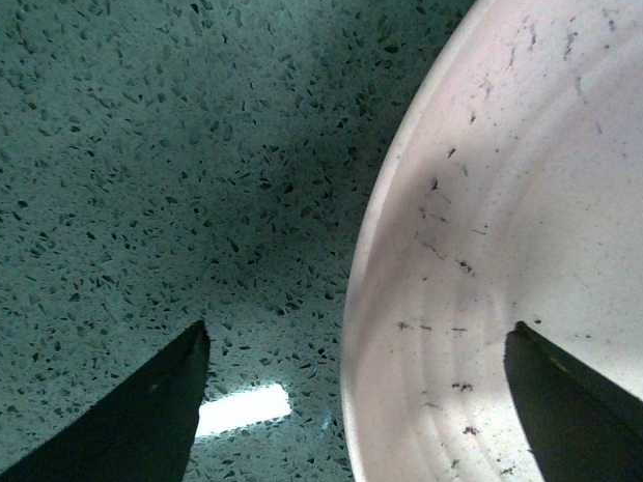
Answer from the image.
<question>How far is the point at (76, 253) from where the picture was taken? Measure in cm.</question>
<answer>11.1 cm.</answer>
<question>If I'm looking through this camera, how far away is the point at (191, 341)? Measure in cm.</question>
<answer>8.8 cm.</answer>
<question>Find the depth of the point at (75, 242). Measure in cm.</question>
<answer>11.0 cm.</answer>
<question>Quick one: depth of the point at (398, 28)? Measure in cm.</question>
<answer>10.0 cm.</answer>
